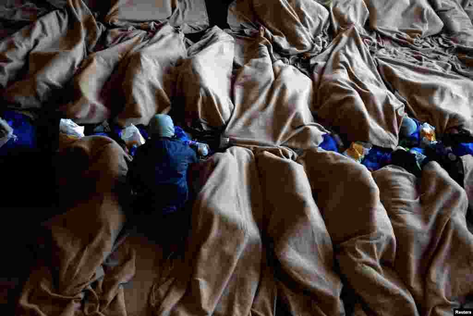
Q: Which one is farther, camera-wise: the blue fabric bundle near x=377, y=158 or the black garment near x=161, y=174? Answer in a sentence.
A: In this photo, of the blue fabric bundle near x=377, y=158 and the black garment near x=161, y=174, the more distant one is the blue fabric bundle.
Q: The black garment near x=161, y=174: how wide? Round it. Tell me briefly.
A: The width of the black garment near x=161, y=174 is 0.5 meters.
